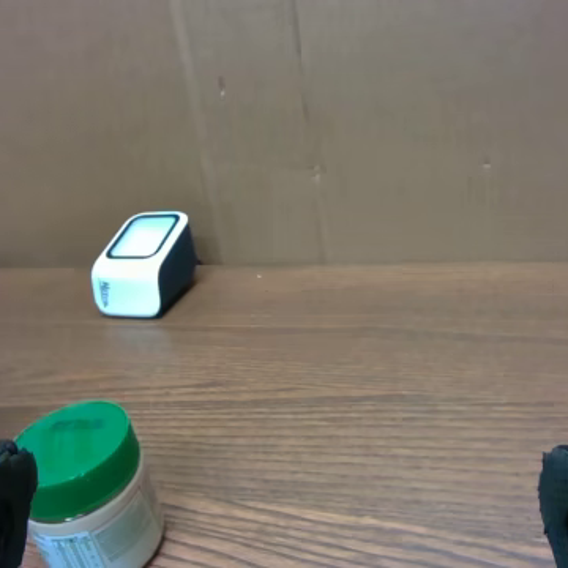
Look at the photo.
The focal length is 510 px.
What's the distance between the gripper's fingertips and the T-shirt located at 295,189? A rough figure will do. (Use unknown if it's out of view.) unknown
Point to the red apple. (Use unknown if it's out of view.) unknown
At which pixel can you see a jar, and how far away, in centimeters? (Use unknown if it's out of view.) 89,480, 25 cm
